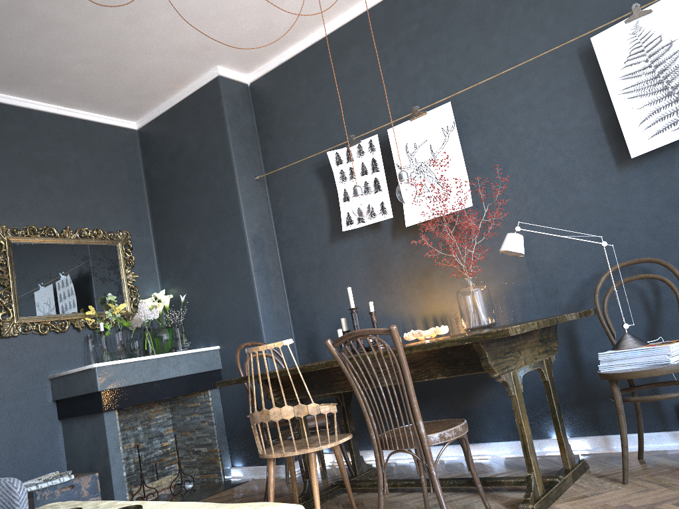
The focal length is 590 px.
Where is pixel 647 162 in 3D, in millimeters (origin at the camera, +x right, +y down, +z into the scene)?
(1519, -499, 2900)

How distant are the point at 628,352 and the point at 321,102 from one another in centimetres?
265

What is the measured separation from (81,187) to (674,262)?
4031mm

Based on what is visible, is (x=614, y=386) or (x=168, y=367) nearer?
(x=614, y=386)

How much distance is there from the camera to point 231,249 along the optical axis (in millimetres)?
4337

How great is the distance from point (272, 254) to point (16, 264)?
1.74 metres

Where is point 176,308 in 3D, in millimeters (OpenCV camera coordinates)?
(-1313, 360, 4742)

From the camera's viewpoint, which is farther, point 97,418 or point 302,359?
point 302,359

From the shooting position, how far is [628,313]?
2.96 m

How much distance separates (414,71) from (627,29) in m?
1.26

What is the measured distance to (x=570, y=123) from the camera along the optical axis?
3.13 metres

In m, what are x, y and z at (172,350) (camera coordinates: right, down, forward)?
(-1.26, 0.65, 4.42)

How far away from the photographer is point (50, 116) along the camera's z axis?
448cm

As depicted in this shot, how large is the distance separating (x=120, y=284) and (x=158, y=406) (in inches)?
39.1

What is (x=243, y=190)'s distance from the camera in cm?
432

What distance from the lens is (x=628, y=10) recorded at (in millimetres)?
2950

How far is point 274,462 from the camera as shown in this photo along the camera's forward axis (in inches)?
103

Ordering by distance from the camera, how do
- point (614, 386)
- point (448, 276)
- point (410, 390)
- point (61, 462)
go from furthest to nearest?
point (61, 462) → point (448, 276) → point (614, 386) → point (410, 390)

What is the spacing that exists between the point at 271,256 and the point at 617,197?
2392mm

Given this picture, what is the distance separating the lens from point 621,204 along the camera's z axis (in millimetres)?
2974

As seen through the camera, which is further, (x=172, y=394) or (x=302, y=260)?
(x=302, y=260)

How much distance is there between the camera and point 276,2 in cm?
375

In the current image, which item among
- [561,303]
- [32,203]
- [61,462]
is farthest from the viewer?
[32,203]
